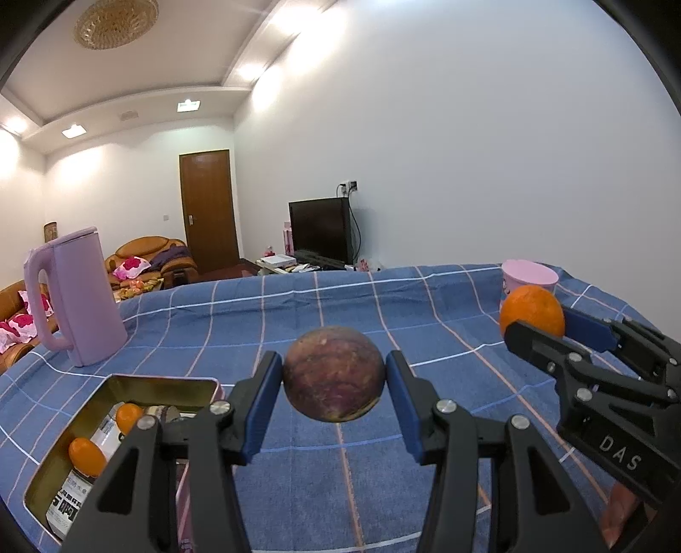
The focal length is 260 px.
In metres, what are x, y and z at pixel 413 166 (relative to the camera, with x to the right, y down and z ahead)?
(0.422, -0.660, 1.218)

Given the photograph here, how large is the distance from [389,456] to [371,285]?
27.9 cm

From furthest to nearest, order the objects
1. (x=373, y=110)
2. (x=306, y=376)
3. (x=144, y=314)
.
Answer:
(x=373, y=110) > (x=144, y=314) > (x=306, y=376)

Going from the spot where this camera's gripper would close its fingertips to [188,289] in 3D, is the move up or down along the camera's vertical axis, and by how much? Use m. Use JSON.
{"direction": "up", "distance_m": 0.037}

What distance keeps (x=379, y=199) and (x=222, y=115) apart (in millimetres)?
3852

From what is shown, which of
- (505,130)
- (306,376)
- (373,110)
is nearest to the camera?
(306,376)

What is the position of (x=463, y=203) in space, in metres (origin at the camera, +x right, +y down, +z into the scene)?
(0.599, -0.402, 1.042)

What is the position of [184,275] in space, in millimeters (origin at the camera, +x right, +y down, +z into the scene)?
(-1871, -199, 2879)

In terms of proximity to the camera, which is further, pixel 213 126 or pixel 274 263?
pixel 213 126

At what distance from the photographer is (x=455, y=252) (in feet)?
3.796

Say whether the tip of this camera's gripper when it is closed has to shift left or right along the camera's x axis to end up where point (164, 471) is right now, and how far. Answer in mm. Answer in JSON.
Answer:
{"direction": "left", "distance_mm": 50}

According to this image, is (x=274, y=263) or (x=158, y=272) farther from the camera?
(x=158, y=272)

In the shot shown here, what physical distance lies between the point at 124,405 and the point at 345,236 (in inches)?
61.27

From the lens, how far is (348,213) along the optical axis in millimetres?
1596

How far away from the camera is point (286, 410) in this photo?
0.225 m

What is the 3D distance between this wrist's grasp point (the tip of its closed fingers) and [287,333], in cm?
24.6

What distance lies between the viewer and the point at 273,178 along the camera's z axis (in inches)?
106.06

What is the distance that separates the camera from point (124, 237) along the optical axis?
3.012m

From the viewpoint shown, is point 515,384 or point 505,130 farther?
point 505,130

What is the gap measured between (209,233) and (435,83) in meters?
3.979

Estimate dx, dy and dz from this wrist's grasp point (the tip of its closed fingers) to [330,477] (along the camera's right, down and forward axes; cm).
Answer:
(-0.2, 10.1, 2.3)

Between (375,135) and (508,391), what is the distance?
156.2 cm

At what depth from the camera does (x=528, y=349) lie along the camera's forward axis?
10.4 centimetres

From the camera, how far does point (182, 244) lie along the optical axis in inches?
132.96

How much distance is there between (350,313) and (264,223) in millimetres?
3044

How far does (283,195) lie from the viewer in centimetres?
257.8

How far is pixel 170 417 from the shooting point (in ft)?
0.563
